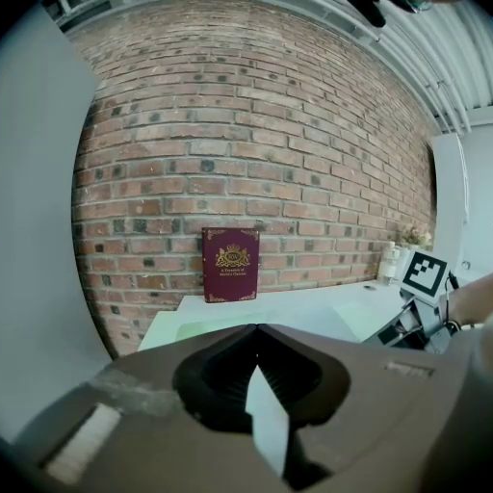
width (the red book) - 15.3 centimetres.
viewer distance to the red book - 39.6 centimetres.
